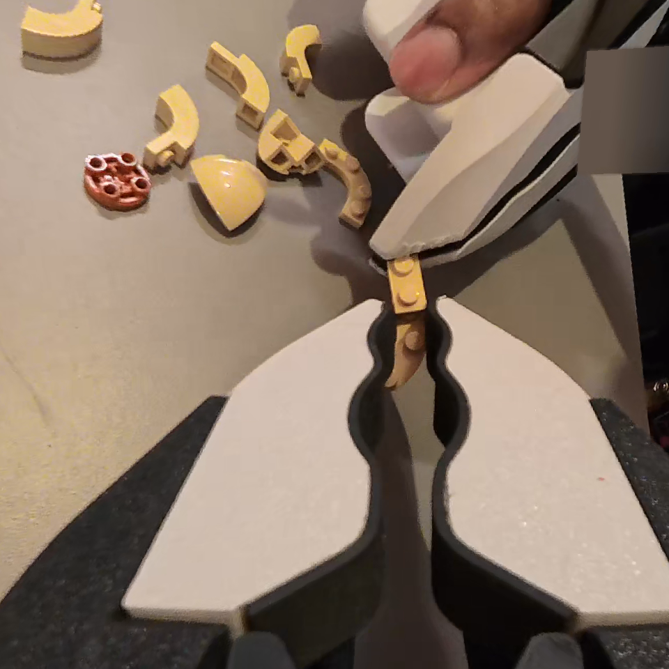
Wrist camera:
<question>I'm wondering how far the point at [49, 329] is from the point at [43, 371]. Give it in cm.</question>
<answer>1.1 cm</answer>
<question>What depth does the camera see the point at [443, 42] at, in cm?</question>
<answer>12.5 cm</answer>
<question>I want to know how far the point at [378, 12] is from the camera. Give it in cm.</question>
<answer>14.2 cm</answer>
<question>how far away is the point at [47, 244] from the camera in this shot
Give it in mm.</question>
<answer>150 mm</answer>
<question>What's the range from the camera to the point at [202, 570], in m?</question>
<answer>0.069 m</answer>
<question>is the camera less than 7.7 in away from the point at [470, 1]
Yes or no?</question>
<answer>Yes</answer>
